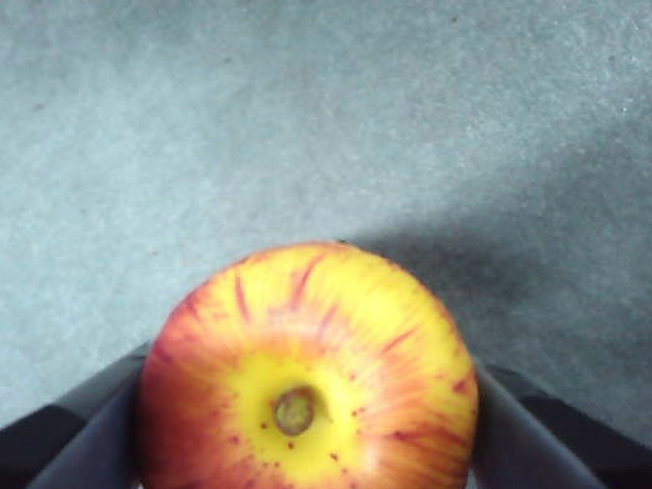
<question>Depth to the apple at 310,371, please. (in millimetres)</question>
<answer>Maybe 95 millimetres.</answer>
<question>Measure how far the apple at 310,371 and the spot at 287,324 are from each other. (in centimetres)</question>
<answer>Roughly 0.9 centimetres.</answer>
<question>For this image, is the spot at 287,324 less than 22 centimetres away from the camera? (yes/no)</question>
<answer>Yes.</answer>
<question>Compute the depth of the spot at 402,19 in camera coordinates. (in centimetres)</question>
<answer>The camera is 16.1 centimetres from the spot at 402,19.</answer>
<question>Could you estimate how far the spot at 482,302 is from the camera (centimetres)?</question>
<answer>That's 15.7 centimetres.</answer>
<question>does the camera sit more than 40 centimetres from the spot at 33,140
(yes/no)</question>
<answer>No.</answer>
